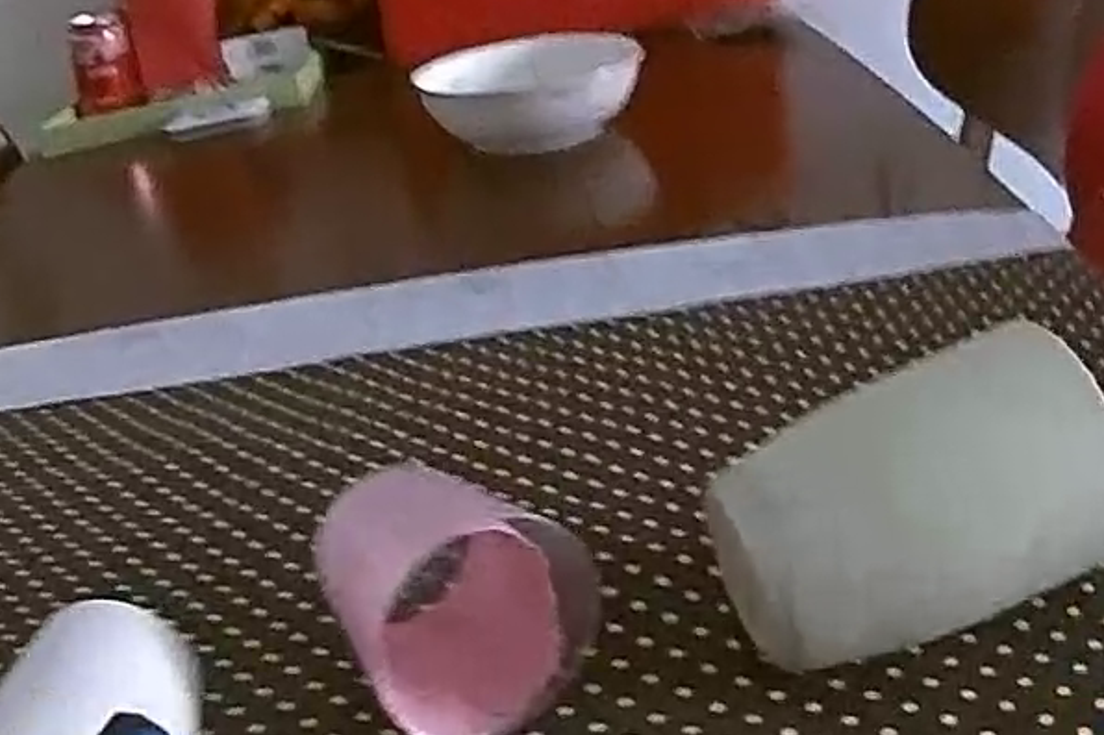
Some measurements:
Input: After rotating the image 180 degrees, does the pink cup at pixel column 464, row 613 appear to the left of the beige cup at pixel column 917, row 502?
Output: no
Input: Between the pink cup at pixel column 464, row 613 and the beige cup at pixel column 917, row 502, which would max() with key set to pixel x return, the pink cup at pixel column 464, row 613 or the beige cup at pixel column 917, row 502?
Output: the beige cup
